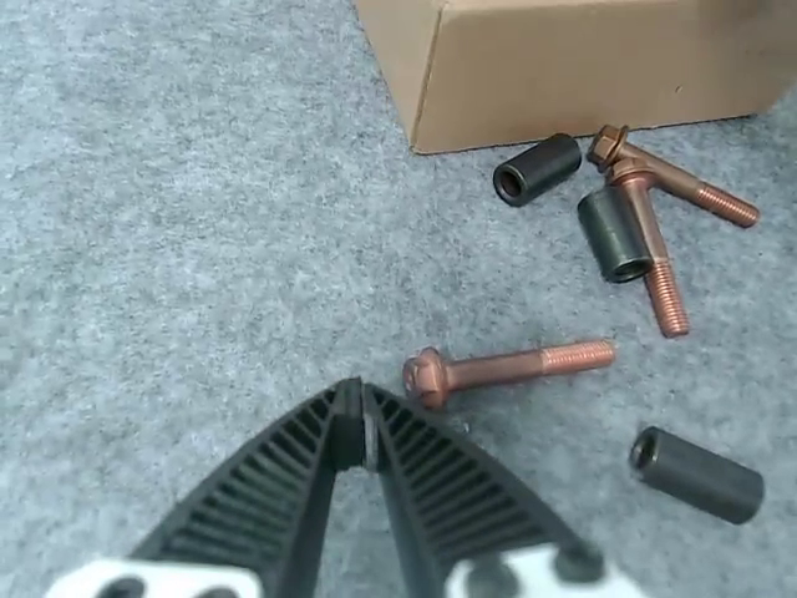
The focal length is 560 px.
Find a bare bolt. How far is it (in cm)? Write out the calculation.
Pixel: (631, 175)
Endpoints: (625, 160), (686, 332)
Span in the image = sqrt((686 - 625)^2 + (332 - 160)^2) = 182 px
Real span: about 7.4 cm
Depth = focal length * real span / span in the image = 560 * 7.4 / 182 = 22.8 cm
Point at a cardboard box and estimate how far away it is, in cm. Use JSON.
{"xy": [482, 74], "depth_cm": 20.7}
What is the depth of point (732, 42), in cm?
22.7
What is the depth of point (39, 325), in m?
0.179
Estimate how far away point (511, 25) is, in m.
0.191
